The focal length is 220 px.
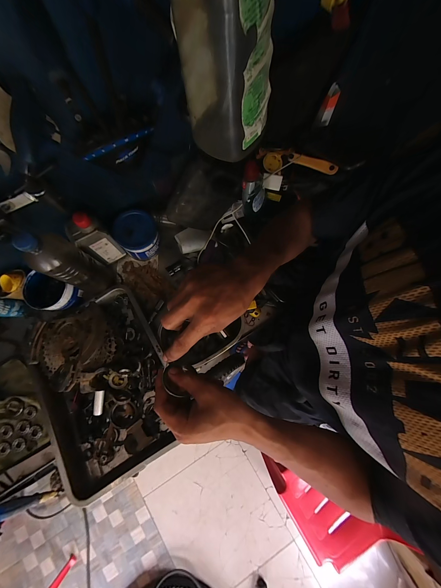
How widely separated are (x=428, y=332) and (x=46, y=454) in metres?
0.750

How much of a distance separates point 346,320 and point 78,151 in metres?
0.472

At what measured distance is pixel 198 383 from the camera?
287 mm

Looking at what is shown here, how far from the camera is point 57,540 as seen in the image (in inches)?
46.43

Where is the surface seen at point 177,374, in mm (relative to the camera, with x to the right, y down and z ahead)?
(-58, 110, 300)

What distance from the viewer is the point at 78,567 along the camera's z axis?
114.8 centimetres

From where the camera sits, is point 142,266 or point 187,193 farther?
point 142,266

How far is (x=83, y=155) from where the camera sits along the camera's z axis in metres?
0.359

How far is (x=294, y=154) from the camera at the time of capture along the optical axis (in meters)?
0.579

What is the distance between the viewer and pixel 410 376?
0.206m

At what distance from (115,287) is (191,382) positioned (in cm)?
38.5

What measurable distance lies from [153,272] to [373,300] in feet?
1.684

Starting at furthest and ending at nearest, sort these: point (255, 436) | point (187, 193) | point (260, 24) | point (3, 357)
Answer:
point (3, 357), point (187, 193), point (255, 436), point (260, 24)

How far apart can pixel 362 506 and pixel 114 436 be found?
0.483 m

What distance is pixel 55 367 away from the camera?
0.522 meters

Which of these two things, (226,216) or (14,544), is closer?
(226,216)

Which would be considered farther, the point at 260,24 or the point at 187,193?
the point at 187,193

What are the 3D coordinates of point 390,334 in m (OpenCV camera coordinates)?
(0.171, 0.040, 0.221)

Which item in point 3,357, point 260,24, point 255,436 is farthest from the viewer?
point 3,357

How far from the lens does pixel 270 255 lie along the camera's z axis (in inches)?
12.72

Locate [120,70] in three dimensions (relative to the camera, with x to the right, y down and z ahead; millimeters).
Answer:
(-132, -297, 292)

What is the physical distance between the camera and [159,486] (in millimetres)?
1250

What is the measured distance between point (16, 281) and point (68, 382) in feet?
0.860
